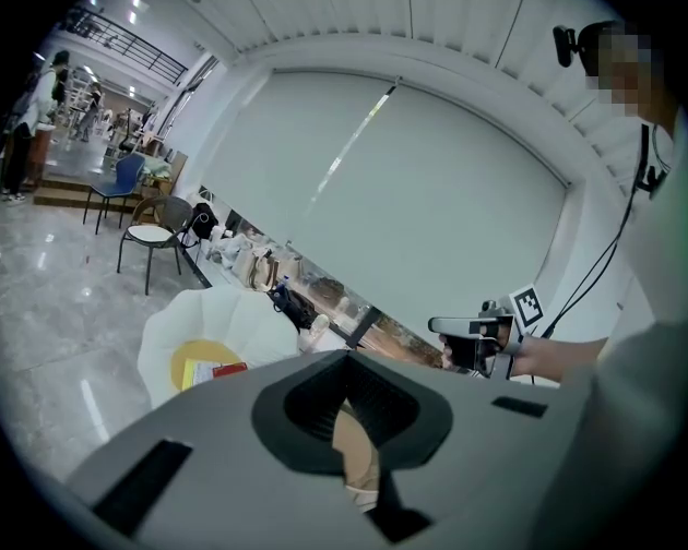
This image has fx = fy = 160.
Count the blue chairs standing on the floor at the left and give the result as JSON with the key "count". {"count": 1}
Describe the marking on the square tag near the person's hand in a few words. Black-and-white blocky marker pattern
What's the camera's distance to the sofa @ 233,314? 83.4 cm
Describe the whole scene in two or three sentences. A wide fisheye view shows a bright indoor space with a shiny tiled floor, chairs on the left and large pale blinds over the windows. Bags and other items are piled along the window, and a white petal-shaped seat with a round yellow center stands in front of them. A person on the right holds a handheld device, and people are visible in the background at the far left.
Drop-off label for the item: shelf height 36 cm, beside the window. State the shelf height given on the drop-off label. The shelf height on the label is 36 cm.
